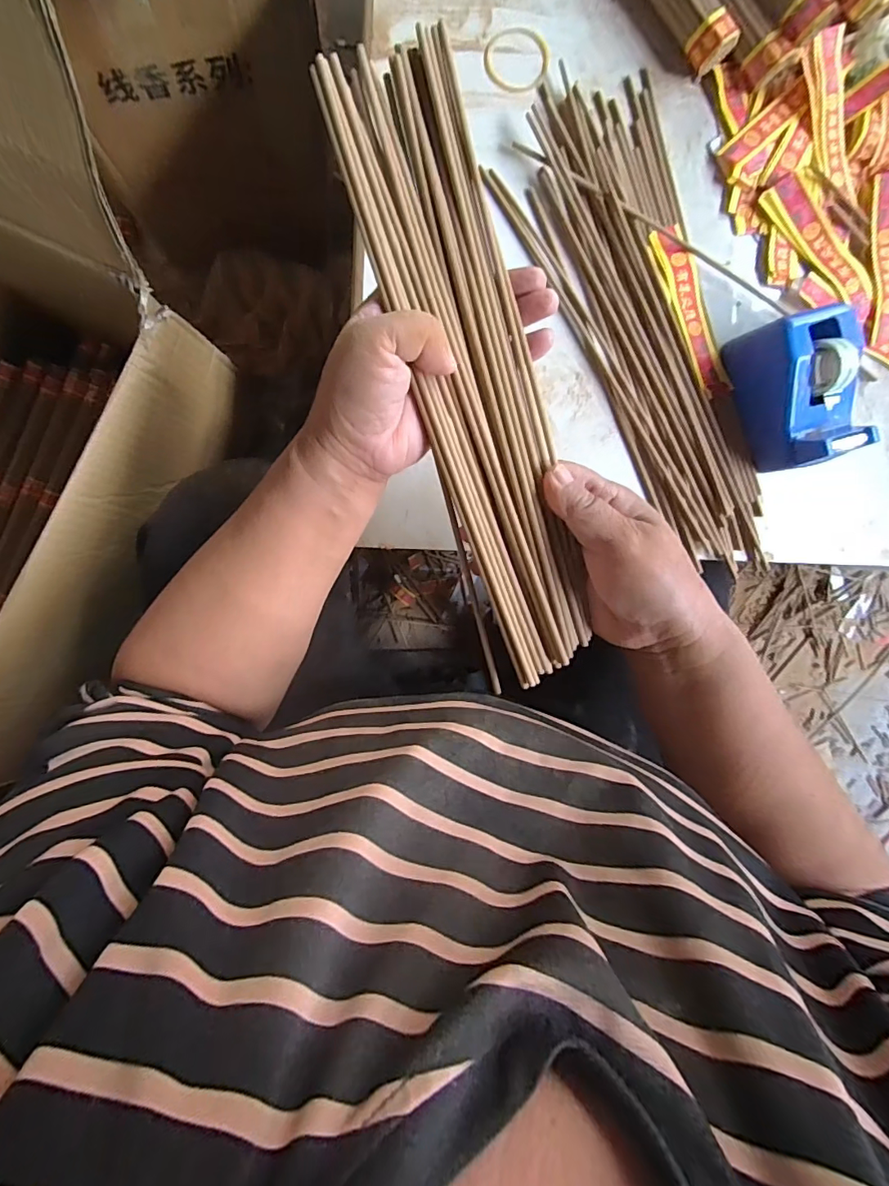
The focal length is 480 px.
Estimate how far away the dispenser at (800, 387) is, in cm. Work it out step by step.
Opposite edges: (784, 316), (826, 461)
Real span ≈ 10.2 cm
Apparent span = √((826 − 784)² + (461 − 316)²) = 151 px
Distance = focal length × real span / apparent span = 480 × 10.2 / 151 = 32.4 cm
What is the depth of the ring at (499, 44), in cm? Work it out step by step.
Opposite edges: (482, 60), (550, 60)
Real span ≈ 4.9 cm
Apparent span = 550 − 482 = 68 px
Distance = focal length × real span / apparent span = 480 × 4.9 / 68 = 34.6 cm
